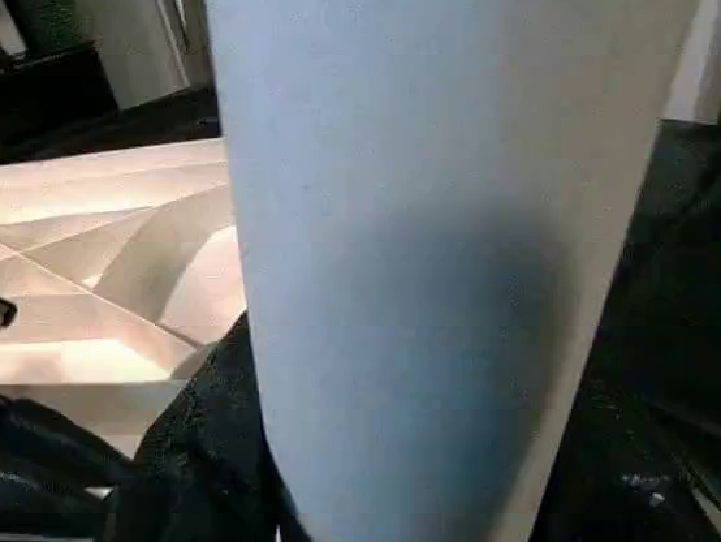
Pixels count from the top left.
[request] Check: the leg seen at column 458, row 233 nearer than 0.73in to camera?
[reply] no
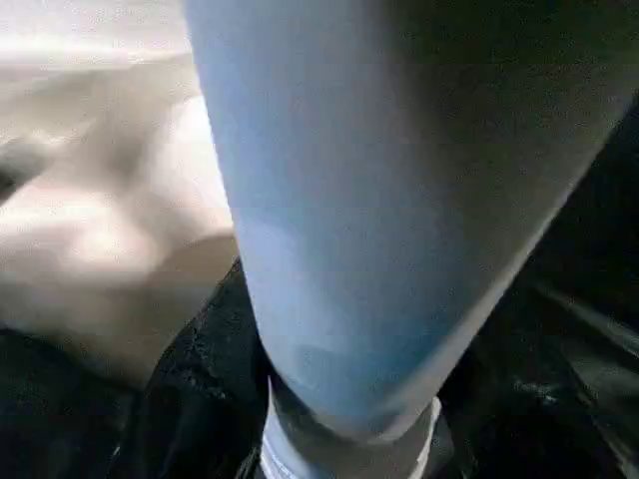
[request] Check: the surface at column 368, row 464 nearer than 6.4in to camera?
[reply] yes
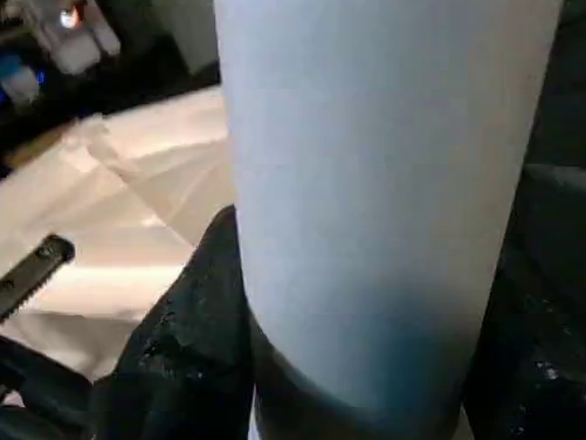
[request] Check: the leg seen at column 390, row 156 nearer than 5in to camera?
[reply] yes
